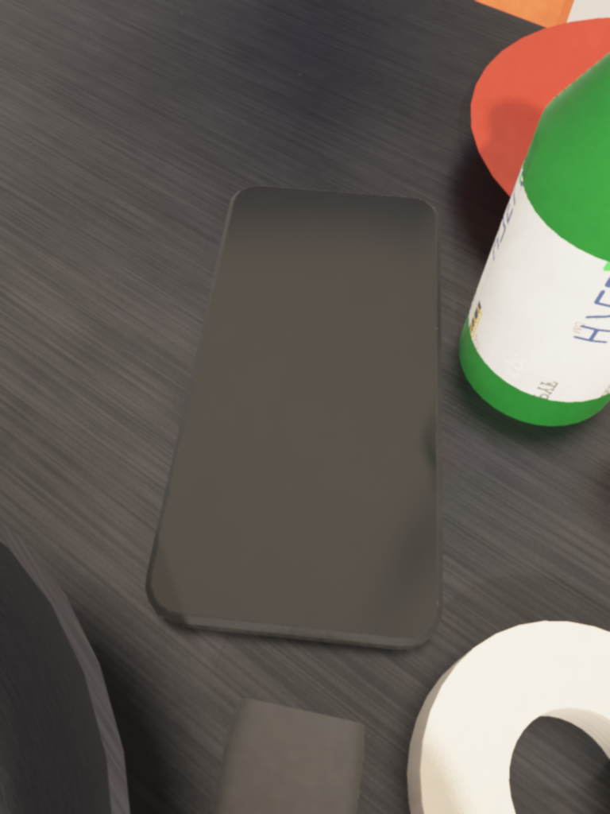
What distance is the spot at pixel (199, 64) from the camera at?
a) 29.5 cm b) 59.2 cm
a
what's the real distance the spot at pixel (600, 393) to the spot at pixel (197, 770)
a) 23.8 cm b) 14.7 cm
b
The spot at pixel (22, 624) is less than 20 cm from camera, true?
a) No b) Yes
b
